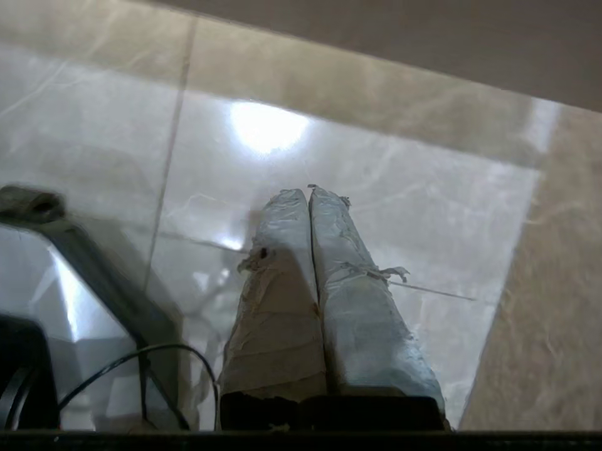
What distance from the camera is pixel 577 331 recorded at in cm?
52.5

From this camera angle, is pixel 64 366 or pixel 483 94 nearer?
pixel 64 366

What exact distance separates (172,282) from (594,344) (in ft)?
1.878

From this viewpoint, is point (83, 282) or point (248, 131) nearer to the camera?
point (83, 282)

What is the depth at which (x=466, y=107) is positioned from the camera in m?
0.629

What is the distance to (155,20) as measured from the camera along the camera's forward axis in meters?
0.571

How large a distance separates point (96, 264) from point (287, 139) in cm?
32.6

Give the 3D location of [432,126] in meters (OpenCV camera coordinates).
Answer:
(0.199, -0.150, 0.629)

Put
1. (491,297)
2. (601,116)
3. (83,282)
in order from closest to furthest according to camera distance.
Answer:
(83,282), (601,116), (491,297)

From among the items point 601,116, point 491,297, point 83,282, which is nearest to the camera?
point 83,282

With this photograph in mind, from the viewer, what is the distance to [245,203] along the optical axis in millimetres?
622

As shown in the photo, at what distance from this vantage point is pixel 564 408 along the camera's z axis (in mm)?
517

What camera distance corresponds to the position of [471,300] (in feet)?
2.242

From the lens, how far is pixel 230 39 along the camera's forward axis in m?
0.585

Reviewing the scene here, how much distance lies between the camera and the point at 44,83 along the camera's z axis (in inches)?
22.41

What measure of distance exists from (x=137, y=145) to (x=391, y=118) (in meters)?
0.387

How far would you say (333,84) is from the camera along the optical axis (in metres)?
0.607

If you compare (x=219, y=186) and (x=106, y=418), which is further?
(x=219, y=186)

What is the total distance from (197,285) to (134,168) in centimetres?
20.8

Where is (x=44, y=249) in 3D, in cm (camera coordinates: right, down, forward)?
(-24.9, 2.4, 37.5)

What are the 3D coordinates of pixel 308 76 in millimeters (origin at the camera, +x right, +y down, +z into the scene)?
(10, -222, 603)

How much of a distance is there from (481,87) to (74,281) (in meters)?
0.614

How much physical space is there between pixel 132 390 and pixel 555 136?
68.6 centimetres
